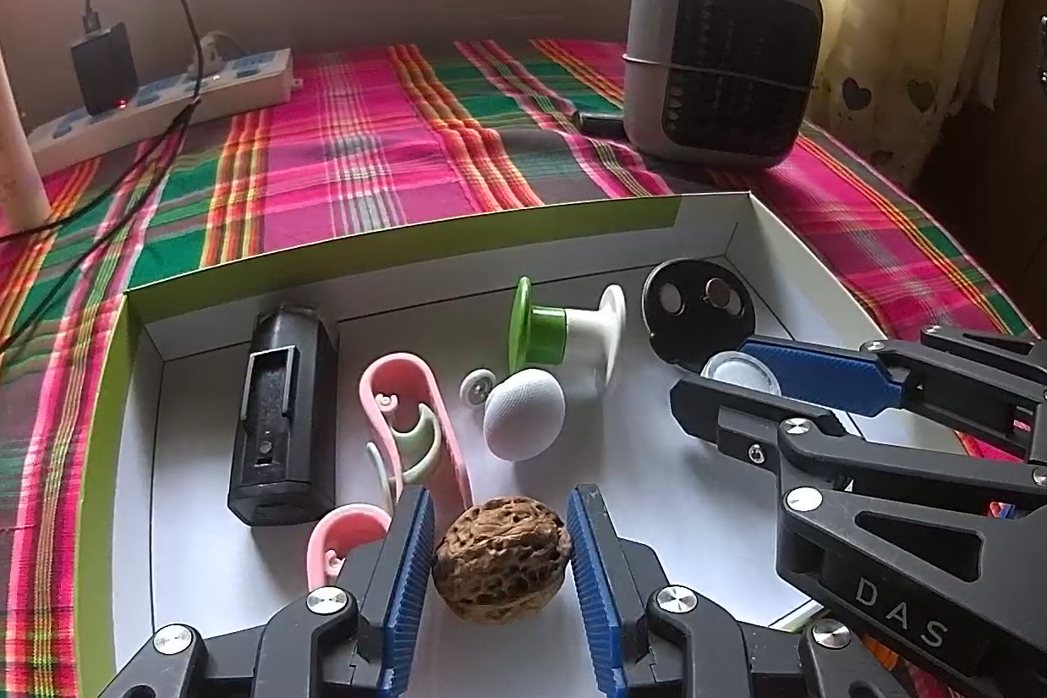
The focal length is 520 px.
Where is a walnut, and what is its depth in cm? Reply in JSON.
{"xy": [501, 562], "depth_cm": 9.8}
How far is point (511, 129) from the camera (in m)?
0.279
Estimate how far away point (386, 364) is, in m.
0.144
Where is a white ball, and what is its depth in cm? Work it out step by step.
Pixel: (525, 409)
Edges: (524, 370), (524, 459)
Span in the image = 459 - 370 = 89 px
Real span: about 2.5 cm
Depth = focal length * real span / span in the image = 520 * 2.5 / 89 = 14.6 cm
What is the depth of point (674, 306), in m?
0.166
